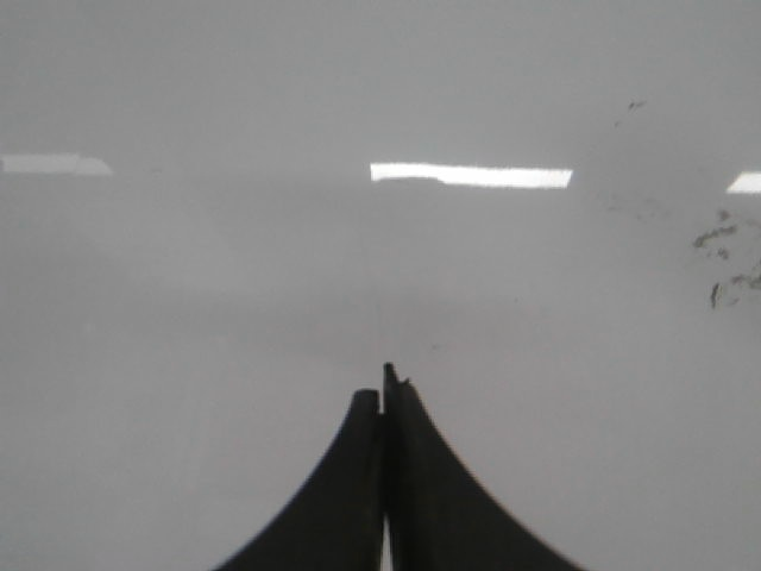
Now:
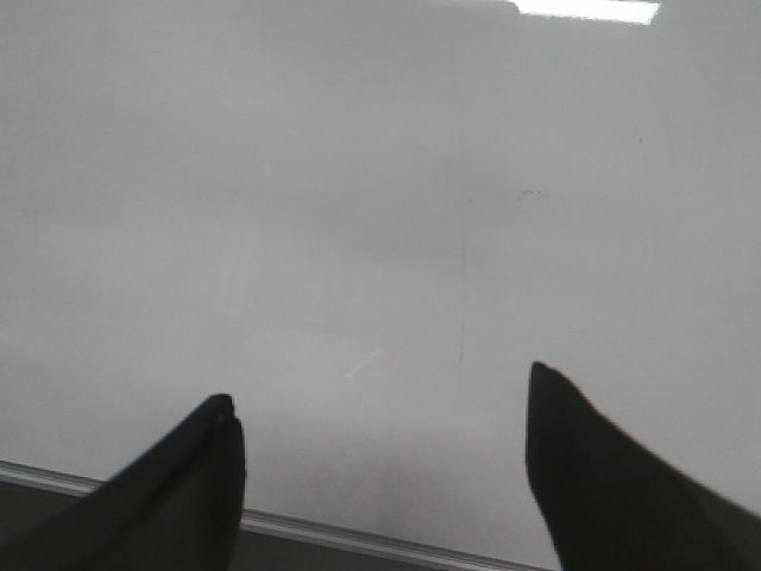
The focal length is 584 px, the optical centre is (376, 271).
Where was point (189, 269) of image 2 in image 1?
[147, 441]
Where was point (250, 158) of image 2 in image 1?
[202, 338]
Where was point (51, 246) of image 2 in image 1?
[19, 432]
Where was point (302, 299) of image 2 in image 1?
[251, 459]
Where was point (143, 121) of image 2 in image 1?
[110, 315]
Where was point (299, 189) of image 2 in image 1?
[245, 361]
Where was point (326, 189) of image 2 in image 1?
[268, 359]
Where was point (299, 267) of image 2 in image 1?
[247, 429]
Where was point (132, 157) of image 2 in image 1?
[99, 346]
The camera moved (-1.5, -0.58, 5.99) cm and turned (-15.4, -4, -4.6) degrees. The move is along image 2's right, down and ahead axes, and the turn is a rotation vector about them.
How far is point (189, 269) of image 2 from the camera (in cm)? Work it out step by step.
In image 1: (147, 441)
Lens distortion: small
Corrected for the turn = (147, 441) rotated by (15.4, 4, 4.6) degrees = (194, 262)
Disparity in y = 262 - 269 = -7 px, too small to triangulate
Depth ~ 33.5 cm
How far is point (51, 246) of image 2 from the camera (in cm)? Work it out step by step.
In image 1: (19, 432)
Lens distortion: small
Corrected for the turn = (19, 432) rotated by (15.4, 4, 4.6) degrees = (77, 243)
Disparity in x = 77 - 51 = 26 px
Pixels from centre = 77 - 376 = -299 px
Depth = (focal length * move right - pixels from centre * move ahead) / disparity = (584 * (-1.5) - (-299) * 5.99) / 26 = (-876 - (-1791.01)) / 26 = 915.01 / 26 = 35.2 cm
